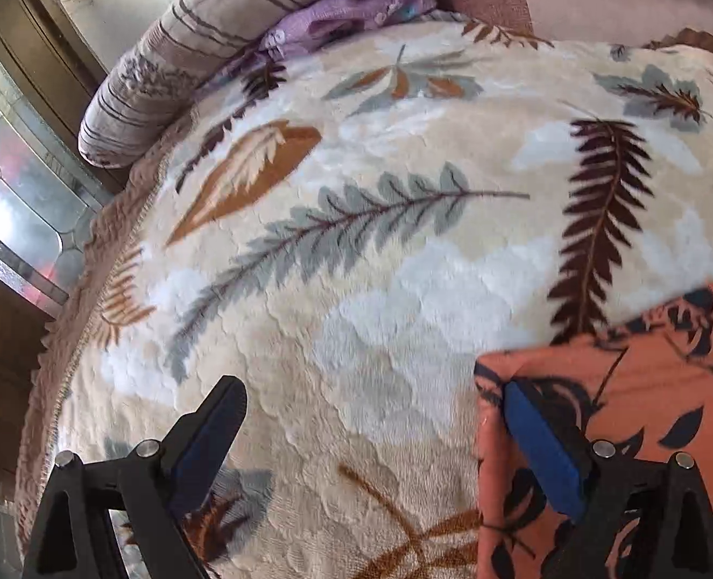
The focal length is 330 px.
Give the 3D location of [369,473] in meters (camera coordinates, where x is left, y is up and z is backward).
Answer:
(-0.005, -0.077, -0.123)

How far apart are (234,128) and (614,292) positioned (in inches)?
15.28

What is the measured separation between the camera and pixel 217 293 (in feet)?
0.686

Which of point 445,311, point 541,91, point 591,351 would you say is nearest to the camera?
point 591,351

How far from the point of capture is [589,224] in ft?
0.483

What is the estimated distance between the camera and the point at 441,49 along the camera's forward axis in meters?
0.285

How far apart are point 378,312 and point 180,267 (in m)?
0.176

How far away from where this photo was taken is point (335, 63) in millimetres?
319

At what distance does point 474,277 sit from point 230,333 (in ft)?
0.462

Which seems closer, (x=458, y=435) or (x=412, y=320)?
(x=458, y=435)

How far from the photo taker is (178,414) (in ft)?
0.551

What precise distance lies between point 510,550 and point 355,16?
0.450m

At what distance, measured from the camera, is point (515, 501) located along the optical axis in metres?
0.092

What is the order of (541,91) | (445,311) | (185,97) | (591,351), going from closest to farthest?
(591,351), (445,311), (541,91), (185,97)

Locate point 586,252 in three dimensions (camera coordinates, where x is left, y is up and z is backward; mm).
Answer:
(-119, 19, -140)

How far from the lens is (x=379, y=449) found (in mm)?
127

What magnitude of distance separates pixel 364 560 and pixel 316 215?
193mm

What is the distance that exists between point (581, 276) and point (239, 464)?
192 millimetres

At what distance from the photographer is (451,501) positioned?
0.107m

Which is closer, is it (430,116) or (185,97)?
(430,116)

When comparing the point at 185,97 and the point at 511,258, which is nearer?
the point at 511,258

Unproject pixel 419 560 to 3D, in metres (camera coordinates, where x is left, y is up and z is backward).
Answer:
(-0.023, -0.107, -0.096)

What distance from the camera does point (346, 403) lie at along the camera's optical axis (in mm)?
142
